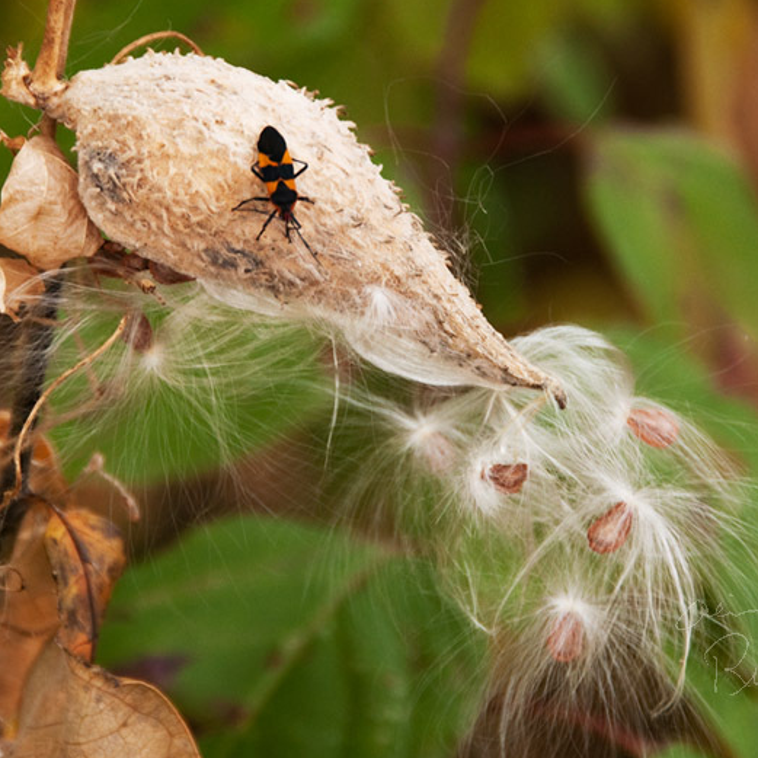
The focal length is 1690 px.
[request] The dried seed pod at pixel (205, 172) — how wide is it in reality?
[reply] 2.9 centimetres
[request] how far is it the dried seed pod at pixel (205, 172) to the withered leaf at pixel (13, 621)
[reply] 7.9 centimetres
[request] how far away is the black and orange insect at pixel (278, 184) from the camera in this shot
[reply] 21.7 centimetres
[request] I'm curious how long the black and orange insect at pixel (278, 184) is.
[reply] 1.5 centimetres
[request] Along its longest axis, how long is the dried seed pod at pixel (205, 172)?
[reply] 8.4 centimetres
